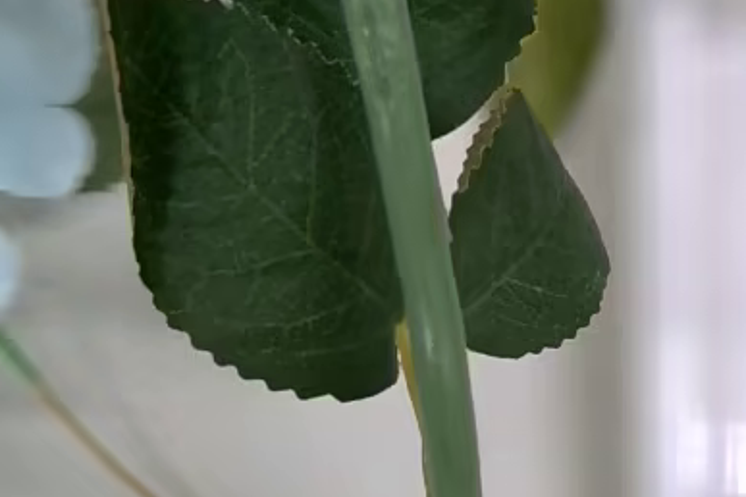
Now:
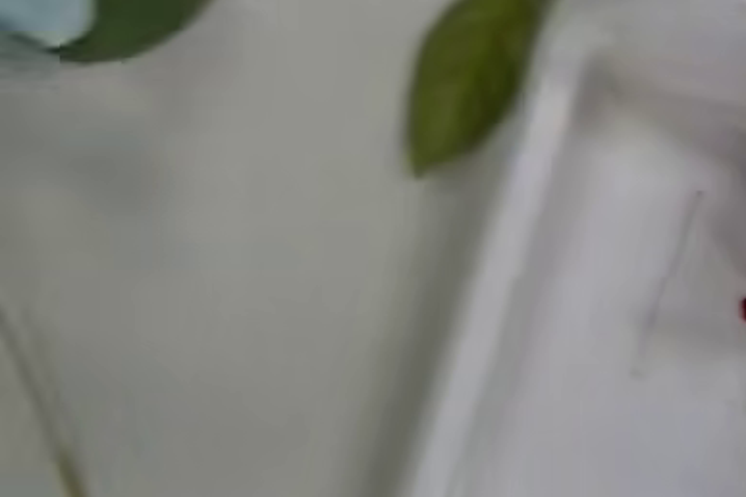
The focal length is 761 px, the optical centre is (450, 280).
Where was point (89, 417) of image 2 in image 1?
out of view
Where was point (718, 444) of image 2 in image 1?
out of view
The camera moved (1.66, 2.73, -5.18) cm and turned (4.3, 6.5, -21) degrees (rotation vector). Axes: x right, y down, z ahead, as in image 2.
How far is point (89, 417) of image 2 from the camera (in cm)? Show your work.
Match in image 1: out of view, so can't triangulate
Depth by eye ≈ 32.8 cm
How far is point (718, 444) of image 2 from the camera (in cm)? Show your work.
Match in image 1: out of view, so can't triangulate
Depth by eye ≈ 30.0 cm
